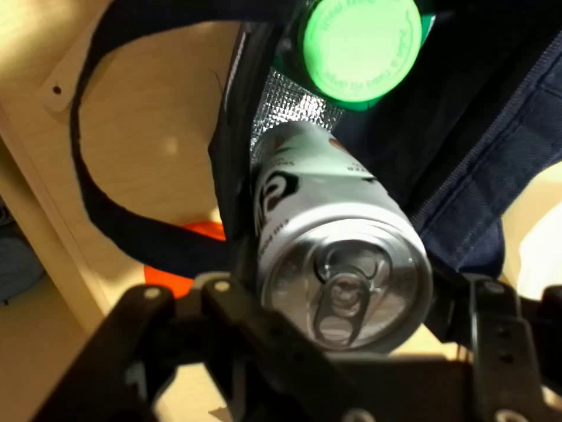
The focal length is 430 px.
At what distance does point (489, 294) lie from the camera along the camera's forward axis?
124 millimetres

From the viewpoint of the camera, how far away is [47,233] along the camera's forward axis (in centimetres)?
54.1

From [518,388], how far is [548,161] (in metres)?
0.16

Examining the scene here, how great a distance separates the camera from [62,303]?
768 millimetres

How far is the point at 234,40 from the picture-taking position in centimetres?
38.9

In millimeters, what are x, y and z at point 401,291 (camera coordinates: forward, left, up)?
(147, -40, -27)

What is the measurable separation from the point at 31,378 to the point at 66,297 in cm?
18.3

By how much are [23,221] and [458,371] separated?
594 millimetres

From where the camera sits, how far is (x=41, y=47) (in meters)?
0.38

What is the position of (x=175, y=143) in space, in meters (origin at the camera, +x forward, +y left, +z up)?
(0.439, 0.110, 0.070)

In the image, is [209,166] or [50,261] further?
[50,261]

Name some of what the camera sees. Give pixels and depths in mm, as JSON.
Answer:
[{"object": "green-lidded container", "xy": [362, 49], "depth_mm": 216}, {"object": "white can", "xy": [327, 176], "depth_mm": 164}]

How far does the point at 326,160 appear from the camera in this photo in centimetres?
18.3

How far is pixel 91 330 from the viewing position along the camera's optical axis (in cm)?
65.1

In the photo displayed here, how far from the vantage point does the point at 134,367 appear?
0.09 m

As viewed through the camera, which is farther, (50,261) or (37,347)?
(37,347)

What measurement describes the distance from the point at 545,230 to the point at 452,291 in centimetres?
37.7
